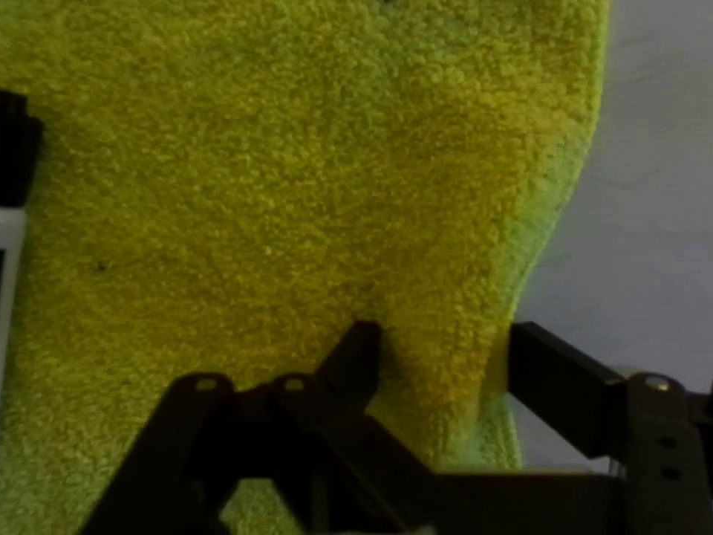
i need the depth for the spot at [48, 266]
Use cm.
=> 15.6cm
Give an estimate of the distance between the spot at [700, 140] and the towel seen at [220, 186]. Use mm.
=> 137mm
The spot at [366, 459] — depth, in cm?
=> 9.0cm
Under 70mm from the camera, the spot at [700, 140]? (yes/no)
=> no
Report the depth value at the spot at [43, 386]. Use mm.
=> 161mm
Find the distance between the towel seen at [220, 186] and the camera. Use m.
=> 0.152m
